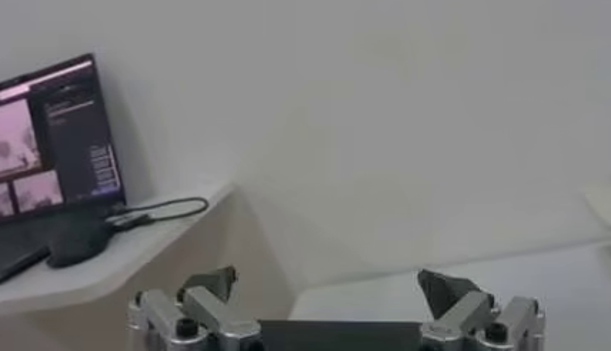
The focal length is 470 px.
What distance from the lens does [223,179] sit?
0.770 metres

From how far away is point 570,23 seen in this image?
0.595 metres

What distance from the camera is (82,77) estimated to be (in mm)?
760

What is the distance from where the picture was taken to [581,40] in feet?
1.960

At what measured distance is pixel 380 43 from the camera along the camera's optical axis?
0.658 m

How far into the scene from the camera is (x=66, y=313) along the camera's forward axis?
90.0cm

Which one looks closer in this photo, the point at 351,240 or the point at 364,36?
the point at 364,36

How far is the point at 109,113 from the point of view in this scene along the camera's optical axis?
78.9 cm

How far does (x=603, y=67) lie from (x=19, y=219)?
0.945 m

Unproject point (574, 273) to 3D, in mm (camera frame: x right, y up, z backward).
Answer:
(344, -125, -596)

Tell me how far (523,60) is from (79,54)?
0.687m

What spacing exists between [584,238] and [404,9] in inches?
16.10

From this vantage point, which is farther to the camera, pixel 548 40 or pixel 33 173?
pixel 33 173

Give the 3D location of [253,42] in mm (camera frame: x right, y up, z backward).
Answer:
(-78, 200, -701)

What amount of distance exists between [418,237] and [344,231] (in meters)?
0.114

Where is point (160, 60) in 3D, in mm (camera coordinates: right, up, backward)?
(-231, 183, -744)

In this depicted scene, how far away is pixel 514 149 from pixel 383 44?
23.5 centimetres

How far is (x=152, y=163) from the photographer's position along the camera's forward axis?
2.600 feet

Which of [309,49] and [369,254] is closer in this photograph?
[309,49]

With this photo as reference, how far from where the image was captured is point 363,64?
2.203 ft

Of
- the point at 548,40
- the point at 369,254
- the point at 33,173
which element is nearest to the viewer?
the point at 548,40

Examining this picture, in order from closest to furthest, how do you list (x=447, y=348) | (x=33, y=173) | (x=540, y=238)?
1. (x=447, y=348)
2. (x=540, y=238)
3. (x=33, y=173)

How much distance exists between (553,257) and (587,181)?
0.114 metres
